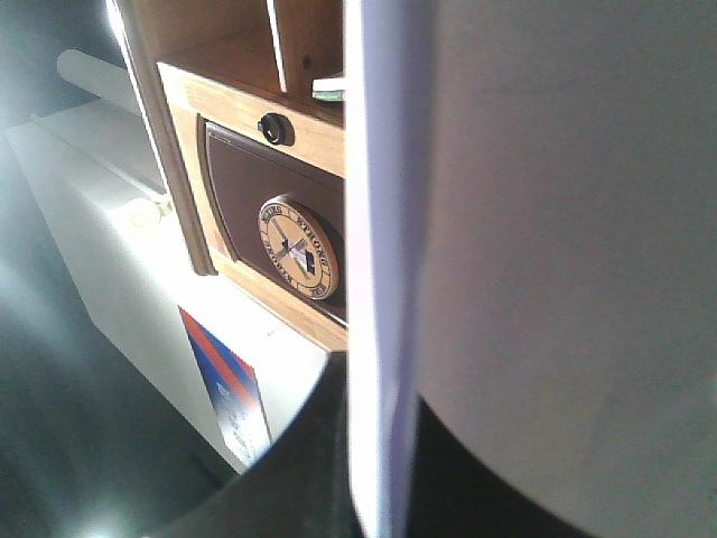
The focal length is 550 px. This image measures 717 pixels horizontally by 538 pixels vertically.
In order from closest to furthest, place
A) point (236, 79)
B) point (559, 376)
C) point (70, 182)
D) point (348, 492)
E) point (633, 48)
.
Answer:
point (348, 492), point (633, 48), point (559, 376), point (236, 79), point (70, 182)

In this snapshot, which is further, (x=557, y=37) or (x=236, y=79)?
(x=236, y=79)

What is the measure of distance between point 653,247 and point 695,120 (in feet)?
0.334

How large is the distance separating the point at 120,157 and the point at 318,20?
1.295 m

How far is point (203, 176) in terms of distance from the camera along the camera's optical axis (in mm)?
1020

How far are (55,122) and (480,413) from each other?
206.6 cm

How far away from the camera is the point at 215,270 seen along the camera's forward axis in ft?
3.978

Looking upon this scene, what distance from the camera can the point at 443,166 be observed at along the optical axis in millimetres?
426

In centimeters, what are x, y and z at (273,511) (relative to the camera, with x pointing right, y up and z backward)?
(-0.9, -2.9, -6.3)

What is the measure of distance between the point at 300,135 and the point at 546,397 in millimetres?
434

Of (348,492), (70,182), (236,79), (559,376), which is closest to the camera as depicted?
(348,492)

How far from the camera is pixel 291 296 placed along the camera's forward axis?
991 mm

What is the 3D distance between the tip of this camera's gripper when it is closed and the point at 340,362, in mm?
15

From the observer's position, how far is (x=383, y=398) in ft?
0.311

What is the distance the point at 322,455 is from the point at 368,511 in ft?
0.086

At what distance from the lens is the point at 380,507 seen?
0.287 feet

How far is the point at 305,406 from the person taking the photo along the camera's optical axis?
92mm

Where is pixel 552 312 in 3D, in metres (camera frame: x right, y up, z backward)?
(0.163, -0.050, -0.464)

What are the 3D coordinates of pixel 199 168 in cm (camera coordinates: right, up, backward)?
(-28.5, 15.3, -101.3)

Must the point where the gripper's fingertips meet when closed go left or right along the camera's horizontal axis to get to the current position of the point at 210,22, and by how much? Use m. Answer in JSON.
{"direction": "left", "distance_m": 0.244}

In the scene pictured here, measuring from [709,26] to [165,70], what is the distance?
32.50 inches

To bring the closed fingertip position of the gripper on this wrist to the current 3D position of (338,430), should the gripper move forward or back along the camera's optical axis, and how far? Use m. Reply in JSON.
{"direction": "back", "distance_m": 0.036}

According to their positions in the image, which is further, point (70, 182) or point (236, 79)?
point (70, 182)

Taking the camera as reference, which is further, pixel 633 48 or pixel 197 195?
pixel 197 195

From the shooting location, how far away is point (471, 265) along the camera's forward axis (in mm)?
437

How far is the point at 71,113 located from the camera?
2103 millimetres

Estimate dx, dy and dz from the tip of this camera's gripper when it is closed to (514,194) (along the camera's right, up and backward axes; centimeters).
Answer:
(10.8, 7.0, -26.0)
